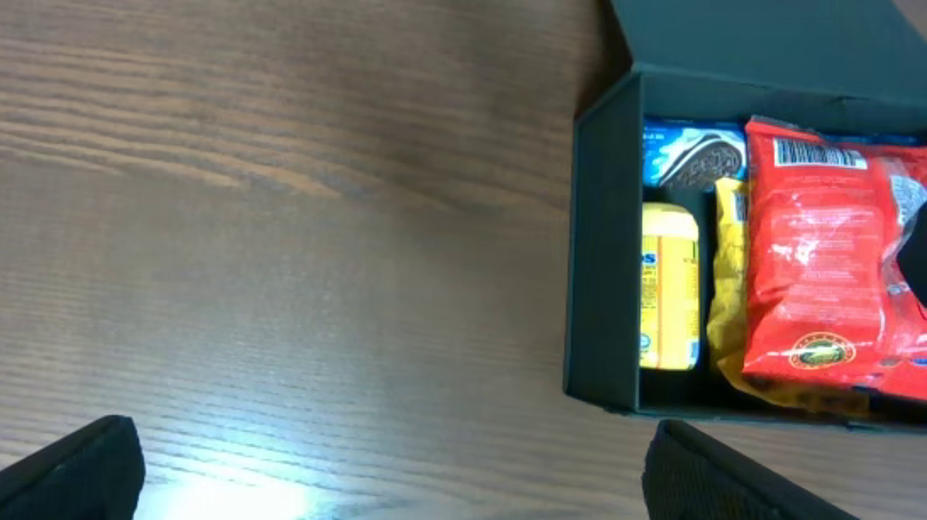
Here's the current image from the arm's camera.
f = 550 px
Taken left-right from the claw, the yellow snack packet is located 24.6 cm to the right.
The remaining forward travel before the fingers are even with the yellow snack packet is 17.8 cm.
